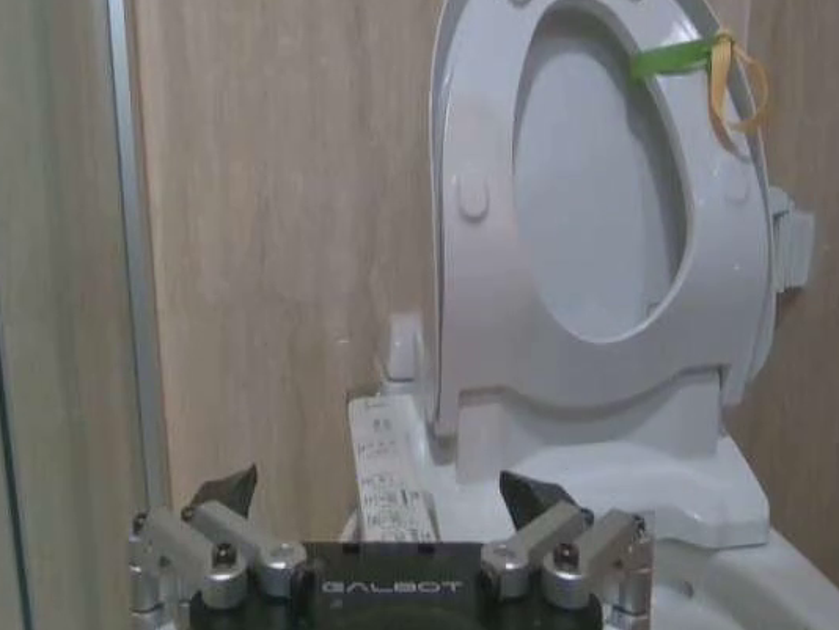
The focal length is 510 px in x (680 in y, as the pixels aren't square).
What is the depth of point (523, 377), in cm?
57.7
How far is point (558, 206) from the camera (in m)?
0.631
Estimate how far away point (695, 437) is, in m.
0.609
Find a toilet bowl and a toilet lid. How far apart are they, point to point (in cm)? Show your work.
Toilet bowl: pixel (608, 278), depth ≈ 63.7 cm
Toilet lid: pixel (604, 231), depth ≈ 63.4 cm
Difference across the image ≈ 4.5 cm
Depth difference = 63.7 - 63.4 = 0.3 cm
Total distance = √(difference across the image² + depth difference²) = √(4.5² + 0.3²) = 4.5 cm
